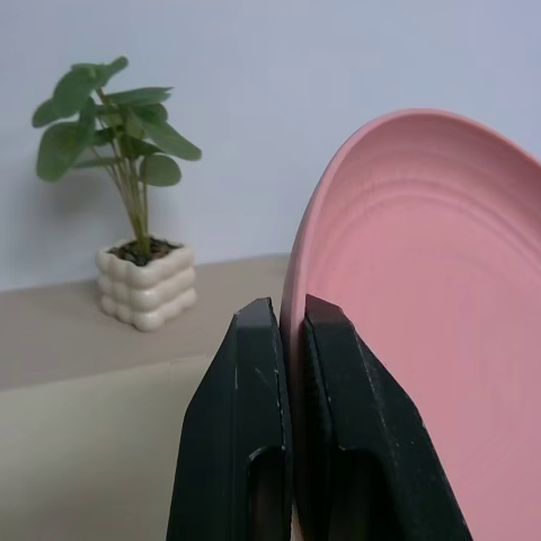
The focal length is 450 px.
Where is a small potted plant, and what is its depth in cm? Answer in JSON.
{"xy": [123, 132], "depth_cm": 44.5}
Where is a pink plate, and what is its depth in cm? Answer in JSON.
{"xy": [459, 256], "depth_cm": 17.4}
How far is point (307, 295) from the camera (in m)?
0.090
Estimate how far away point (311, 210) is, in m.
0.103
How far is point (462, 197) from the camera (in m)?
0.179
